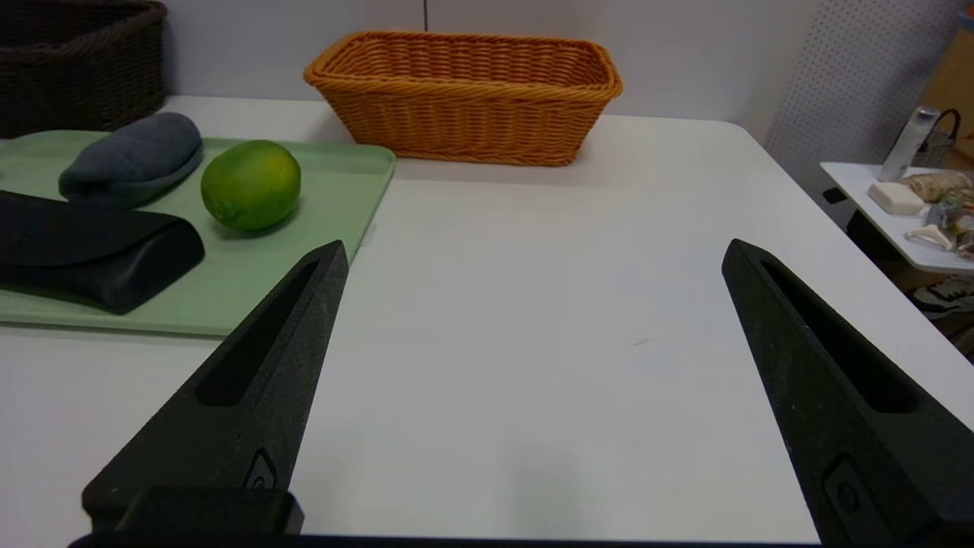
Question: Find the true width of the food at pixel [252, 176]. A rough figure will do. Tell me briefly.
Answer: Maybe 7cm.

Question: The green tray — depth? A rough figure will do. Tell me briefly.
Answer: Roughly 31cm.

Question: What's the distance to the food at pixel [252, 176] from the camera position? A rough figure will do. Tell me briefly.
Answer: Around 35cm.

